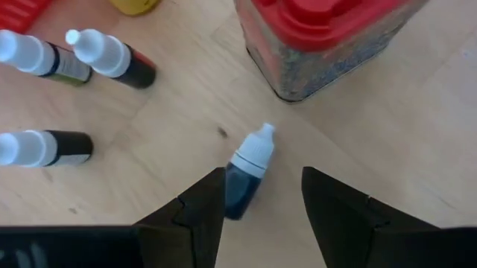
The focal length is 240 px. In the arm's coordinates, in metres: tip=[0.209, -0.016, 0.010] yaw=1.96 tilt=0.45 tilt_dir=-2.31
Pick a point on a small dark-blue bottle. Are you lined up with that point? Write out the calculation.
Small dark-blue bottle: at (246, 177)
Where the gripper would land: (266, 174)
Offset right in the image ≈ -0.009 m
Offset up in the image ≈ -0.002 m
Image right, in the arm's axes = (cos(yaw), sin(yaw)) = (cos(1.96), sin(1.96)) = (-0.379, 0.925)
Image up, in the arm's axes = (-sin(yaw), cos(yaw)) = (-0.925, -0.379)
Move = offset right × image right + offset up × image up = -0.009 × (-0.379, 0.925) + (-0.002) × (-0.925, -0.379) = (0.005, -0.008) m
New position = tip + move = (0.209, -0.016) + (0.005, -0.008) = (0.214, -0.024) m
Distance to move = √(0.005² + (-0.008)²) = 0.009 m
Lined up (within 0.02 m)? 0.009 < 0.02, so yes
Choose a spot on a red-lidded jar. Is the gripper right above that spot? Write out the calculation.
Red-lidded jar: at (329, 45)
Where the gripper would land: (266, 174)
Offset right in the image ≈ 0.021 m
Offset up in the image ≈ 0.037 m
Image right, in the arm's axes = (cos(yaw), sin(yaw)) = (cos(1.96), sin(1.96)) = (-0.379, 0.925)
Image up, in the arm's axes = (-sin(yaw), cos(yaw)) = (-0.925, -0.379)
Move = offset right × image right + offset up × image up = 0.021 × (-0.379, 0.925) + 0.037 × (-0.925, -0.379) = (-0.042, 0.005) m
New position = tip + move = (0.209, -0.016) + (-0.042, 0.005) = (0.167, -0.011) m
Distance to move = √((-0.042)² + 0.005²) = 0.042 m
Lined up (within 0.02 m)? 0.042 ≥ 0.02, so no
